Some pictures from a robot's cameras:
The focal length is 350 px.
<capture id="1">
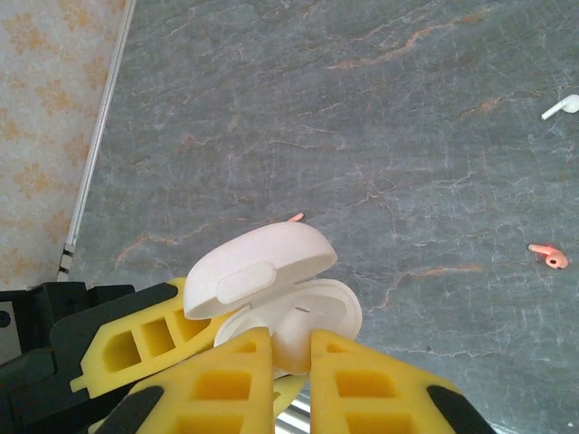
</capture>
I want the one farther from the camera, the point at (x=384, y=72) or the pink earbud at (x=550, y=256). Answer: the point at (x=384, y=72)
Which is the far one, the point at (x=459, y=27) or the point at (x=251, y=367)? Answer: the point at (x=459, y=27)
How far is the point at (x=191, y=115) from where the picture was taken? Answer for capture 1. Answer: 50.5 cm
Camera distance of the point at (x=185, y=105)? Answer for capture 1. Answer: 51.2 cm
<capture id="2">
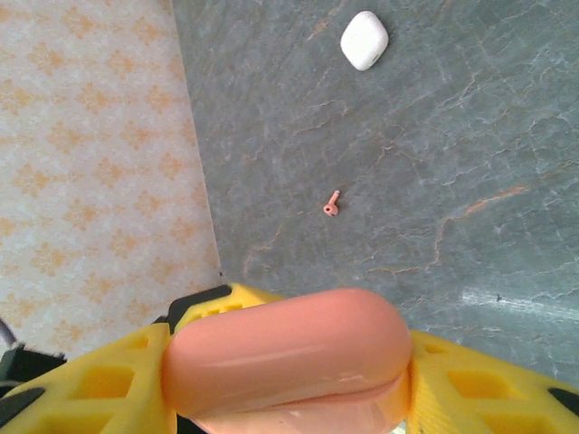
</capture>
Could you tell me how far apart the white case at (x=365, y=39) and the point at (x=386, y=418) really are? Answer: 33.4 cm
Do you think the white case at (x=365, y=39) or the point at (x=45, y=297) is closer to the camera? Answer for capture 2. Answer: the white case at (x=365, y=39)
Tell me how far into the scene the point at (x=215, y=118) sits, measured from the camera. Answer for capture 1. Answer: 48.9 cm
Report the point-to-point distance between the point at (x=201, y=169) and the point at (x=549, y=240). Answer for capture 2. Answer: 68.5 cm
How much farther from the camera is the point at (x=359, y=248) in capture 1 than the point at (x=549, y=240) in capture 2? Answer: 13.5 cm
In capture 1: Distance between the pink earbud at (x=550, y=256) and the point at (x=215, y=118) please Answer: 41.9 cm
